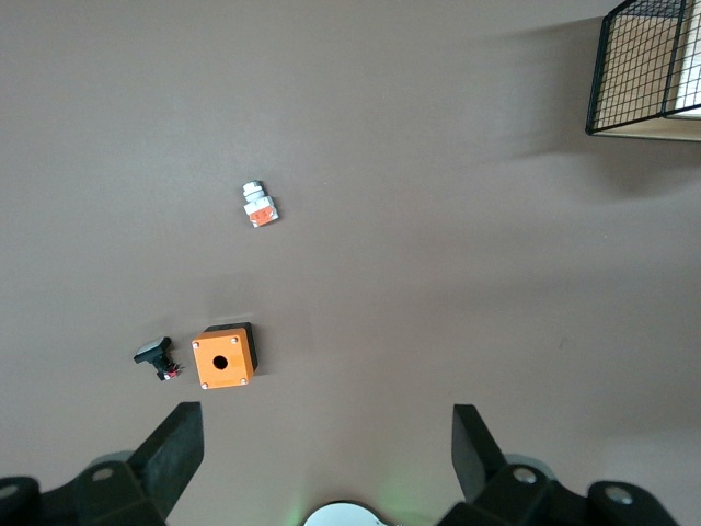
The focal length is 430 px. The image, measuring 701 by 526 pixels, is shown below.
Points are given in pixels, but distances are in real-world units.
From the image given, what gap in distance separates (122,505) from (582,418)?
0.76 meters

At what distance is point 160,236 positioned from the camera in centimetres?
64.5

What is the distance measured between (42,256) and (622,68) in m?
0.88

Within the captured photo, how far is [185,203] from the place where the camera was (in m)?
0.64

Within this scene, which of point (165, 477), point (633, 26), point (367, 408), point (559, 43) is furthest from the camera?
point (367, 408)

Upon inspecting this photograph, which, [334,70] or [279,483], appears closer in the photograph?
[334,70]

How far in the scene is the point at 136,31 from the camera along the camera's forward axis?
59.2 cm

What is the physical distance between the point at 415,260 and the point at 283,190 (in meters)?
0.23

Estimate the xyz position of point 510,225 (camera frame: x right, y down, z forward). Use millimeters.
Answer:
(235, -64, 635)

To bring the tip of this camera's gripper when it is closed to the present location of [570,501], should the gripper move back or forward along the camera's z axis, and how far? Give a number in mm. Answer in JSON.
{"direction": "back", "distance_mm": 61}

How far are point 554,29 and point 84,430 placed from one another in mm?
957

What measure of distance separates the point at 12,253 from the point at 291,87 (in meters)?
0.50

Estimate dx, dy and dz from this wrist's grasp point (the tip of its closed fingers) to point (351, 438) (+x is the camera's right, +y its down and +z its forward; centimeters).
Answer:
(0.5, 22.2, 54.0)

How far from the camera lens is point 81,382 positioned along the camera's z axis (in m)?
0.69

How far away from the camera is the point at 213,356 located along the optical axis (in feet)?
2.02

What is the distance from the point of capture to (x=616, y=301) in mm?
654

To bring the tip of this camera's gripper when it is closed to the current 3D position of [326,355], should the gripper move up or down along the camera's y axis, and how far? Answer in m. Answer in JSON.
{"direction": "down", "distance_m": 0.078}

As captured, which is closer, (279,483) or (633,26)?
(633,26)

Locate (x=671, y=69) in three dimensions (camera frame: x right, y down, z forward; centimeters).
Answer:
(34.0, -21.2, 45.0)

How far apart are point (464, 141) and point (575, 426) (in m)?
0.50

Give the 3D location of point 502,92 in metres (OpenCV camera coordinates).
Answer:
(0.211, -0.249, 0.601)

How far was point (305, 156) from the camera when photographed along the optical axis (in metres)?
0.62

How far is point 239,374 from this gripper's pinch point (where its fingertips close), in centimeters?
49.4

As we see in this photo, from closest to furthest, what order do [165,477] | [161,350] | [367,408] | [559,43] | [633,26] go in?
[165,477] → [633,26] → [559,43] → [161,350] → [367,408]

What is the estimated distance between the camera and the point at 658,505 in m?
0.09

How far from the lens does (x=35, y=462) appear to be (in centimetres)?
72.0
